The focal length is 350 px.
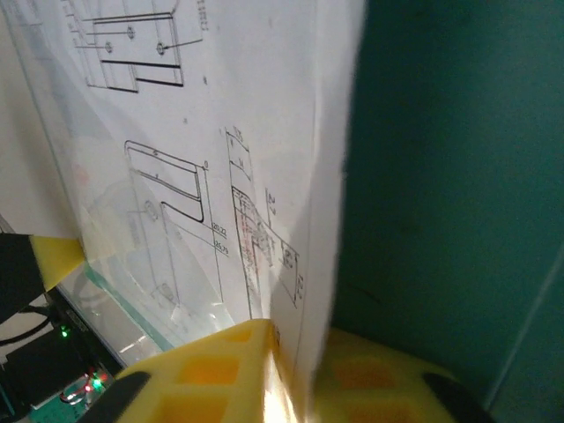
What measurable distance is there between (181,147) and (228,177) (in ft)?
0.069

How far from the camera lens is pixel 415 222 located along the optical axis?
0.207 ft

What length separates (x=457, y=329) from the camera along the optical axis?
65 millimetres

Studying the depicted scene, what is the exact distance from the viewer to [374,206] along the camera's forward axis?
0.067 metres

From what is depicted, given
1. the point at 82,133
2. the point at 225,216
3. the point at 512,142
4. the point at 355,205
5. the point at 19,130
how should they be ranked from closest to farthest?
1. the point at 512,142
2. the point at 355,205
3. the point at 225,216
4. the point at 82,133
5. the point at 19,130

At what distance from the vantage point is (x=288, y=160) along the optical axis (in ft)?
0.243

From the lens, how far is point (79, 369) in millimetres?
356

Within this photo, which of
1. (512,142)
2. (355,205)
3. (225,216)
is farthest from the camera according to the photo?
(225,216)

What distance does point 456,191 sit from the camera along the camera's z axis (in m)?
0.056

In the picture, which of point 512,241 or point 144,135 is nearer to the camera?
point 512,241

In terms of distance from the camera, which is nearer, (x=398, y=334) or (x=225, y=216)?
(x=398, y=334)

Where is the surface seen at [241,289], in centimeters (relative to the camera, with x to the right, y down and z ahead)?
(-1.2, 2.5, 11.1)

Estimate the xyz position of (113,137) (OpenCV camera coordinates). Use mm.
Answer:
(-65, -29, 135)

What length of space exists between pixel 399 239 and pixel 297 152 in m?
0.027

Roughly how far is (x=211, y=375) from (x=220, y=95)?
63mm

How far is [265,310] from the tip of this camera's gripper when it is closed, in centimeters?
0.9

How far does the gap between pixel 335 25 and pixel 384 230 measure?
0.038 meters

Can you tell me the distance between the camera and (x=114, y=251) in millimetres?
192

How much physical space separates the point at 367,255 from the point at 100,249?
0.613 ft

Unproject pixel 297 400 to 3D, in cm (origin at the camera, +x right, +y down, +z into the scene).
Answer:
(0.4, 4.1, 7.4)

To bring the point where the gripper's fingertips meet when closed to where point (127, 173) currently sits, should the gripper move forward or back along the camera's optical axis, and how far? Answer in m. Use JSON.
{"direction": "forward", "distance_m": 0.046}

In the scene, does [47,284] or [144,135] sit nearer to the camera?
[144,135]

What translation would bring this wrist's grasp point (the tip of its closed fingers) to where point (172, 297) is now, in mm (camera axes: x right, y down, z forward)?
(-51, 6, 64)

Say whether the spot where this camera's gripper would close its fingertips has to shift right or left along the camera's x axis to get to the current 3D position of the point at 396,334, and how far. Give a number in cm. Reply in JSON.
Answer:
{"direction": "right", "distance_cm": 2.4}

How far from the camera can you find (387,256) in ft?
0.229

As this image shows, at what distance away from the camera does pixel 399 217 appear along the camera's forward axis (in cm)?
6.5

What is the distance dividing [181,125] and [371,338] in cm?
7.6
